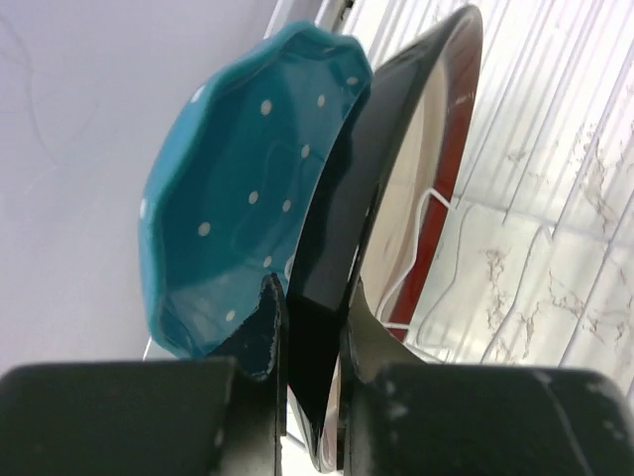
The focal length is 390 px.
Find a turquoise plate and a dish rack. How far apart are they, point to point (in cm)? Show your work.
Turquoise plate: at (236, 171), depth ≈ 17.3 cm
Dish rack: at (529, 285), depth ≈ 25.9 cm
Difference in the image plane ≈ 18.8 cm
Depth difference = 25.9 − 17.3 = 8.6 cm
Total distance = √(difference in the image plane² + depth difference²) = √(18.8² + 8.6²) = 20.7 cm
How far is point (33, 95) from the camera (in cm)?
22.4
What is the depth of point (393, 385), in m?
0.040
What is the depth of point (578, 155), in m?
0.257
